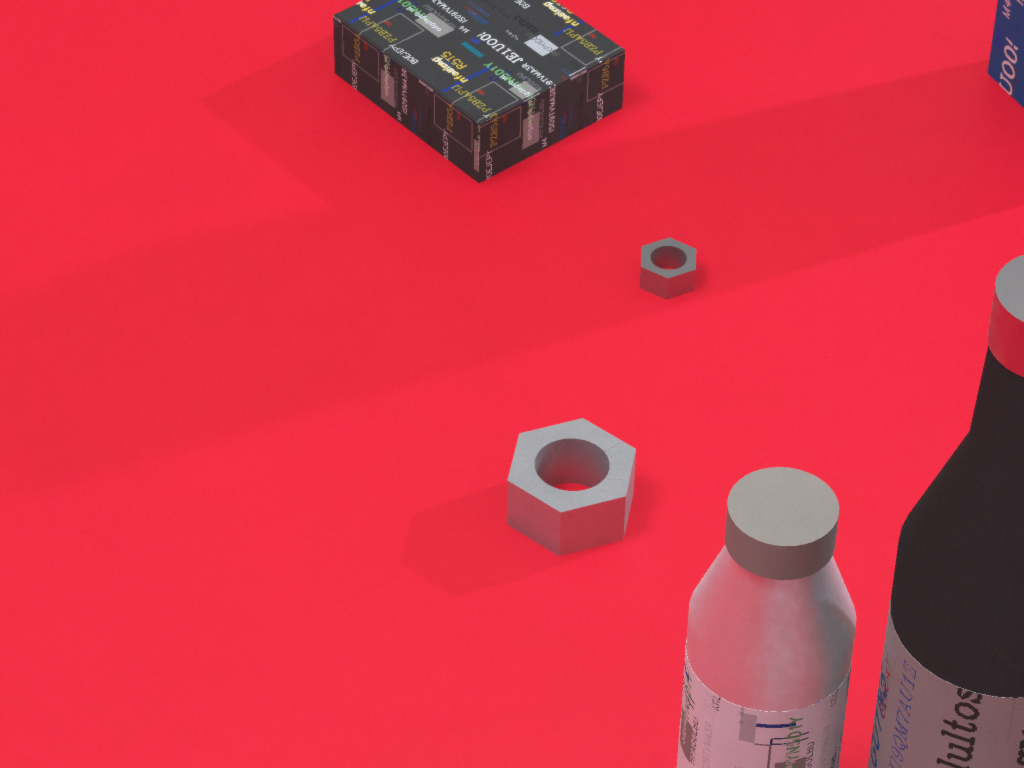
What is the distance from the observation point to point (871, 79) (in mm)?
1249

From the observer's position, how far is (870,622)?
3.423ft

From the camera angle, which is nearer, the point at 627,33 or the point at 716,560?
the point at 716,560

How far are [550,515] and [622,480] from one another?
2.6 cm

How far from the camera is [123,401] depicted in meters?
1.11

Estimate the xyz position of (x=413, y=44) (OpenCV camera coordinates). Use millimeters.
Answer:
(-36, -125, 1214)

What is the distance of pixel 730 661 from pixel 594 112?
37.1 cm

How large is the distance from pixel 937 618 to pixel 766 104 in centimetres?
41.3

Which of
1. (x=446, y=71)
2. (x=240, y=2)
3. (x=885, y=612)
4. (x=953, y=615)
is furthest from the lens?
(x=240, y=2)

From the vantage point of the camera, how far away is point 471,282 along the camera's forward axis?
1.16 metres

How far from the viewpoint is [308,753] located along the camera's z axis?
1.00 m

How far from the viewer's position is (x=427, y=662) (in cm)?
102.8

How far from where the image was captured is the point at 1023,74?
4.032ft

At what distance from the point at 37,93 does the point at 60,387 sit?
0.16m

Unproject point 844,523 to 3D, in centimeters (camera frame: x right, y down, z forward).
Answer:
(10.8, 4.5, 107.5)

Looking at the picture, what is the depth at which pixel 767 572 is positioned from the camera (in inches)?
34.64

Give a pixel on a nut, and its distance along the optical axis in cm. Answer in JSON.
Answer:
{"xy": [668, 258], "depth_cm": 116.5}

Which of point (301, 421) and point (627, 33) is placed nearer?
point (301, 421)
